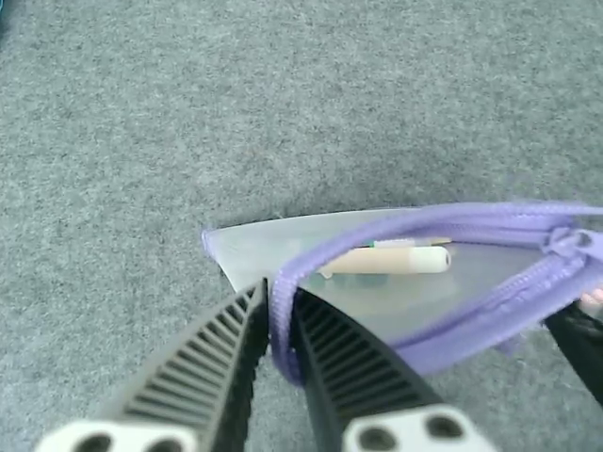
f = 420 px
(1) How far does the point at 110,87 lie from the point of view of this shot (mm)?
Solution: 353 mm.
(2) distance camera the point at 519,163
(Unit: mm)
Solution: 350 mm.
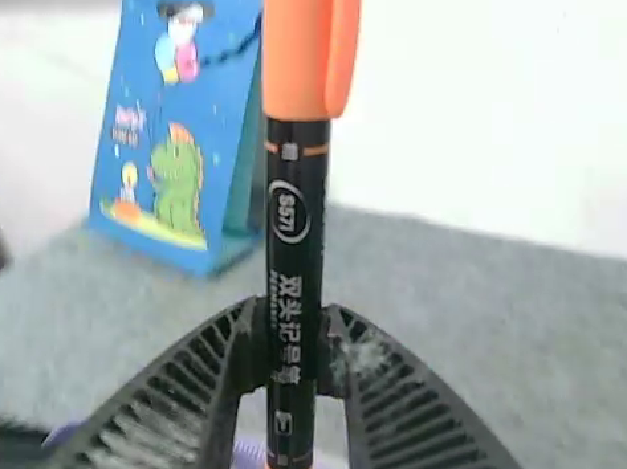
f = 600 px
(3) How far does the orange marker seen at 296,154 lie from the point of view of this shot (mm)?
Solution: 105 mm.
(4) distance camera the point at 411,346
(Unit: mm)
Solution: 439 mm.
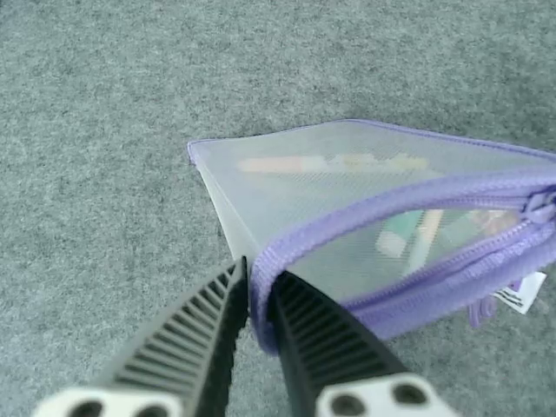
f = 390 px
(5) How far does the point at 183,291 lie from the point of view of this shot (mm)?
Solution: 283 mm.
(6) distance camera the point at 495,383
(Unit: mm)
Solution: 276 mm.
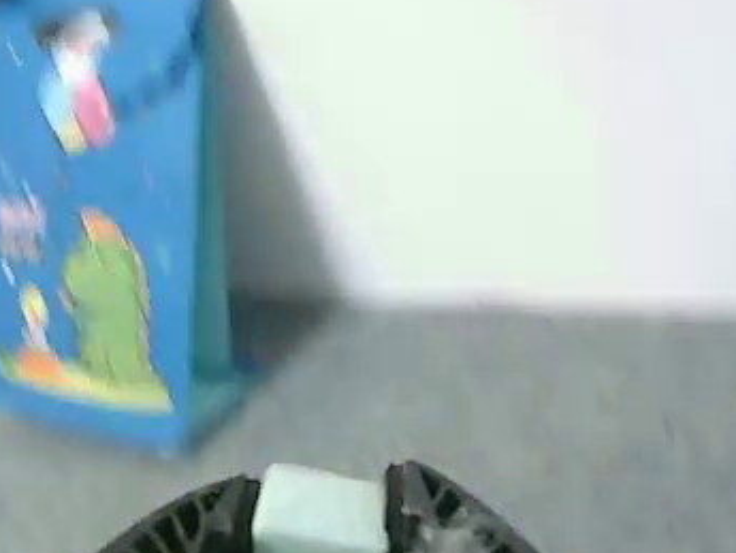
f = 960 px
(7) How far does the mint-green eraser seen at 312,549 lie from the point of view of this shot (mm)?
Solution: 114 mm.
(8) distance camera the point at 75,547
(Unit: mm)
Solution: 508 mm.
